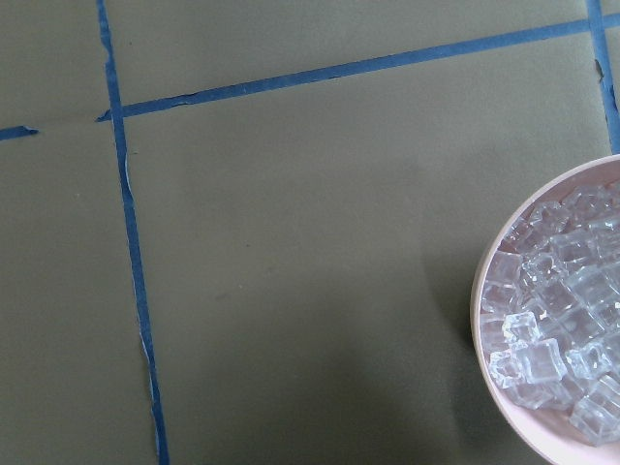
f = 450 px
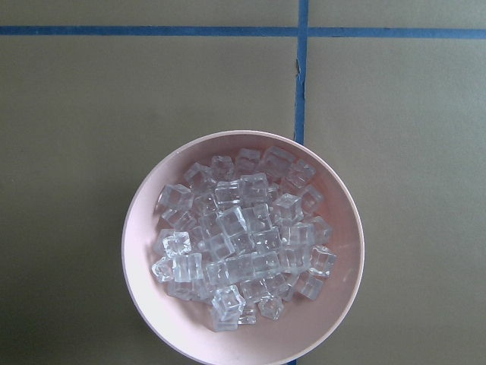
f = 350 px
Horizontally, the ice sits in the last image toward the right.
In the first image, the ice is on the right.
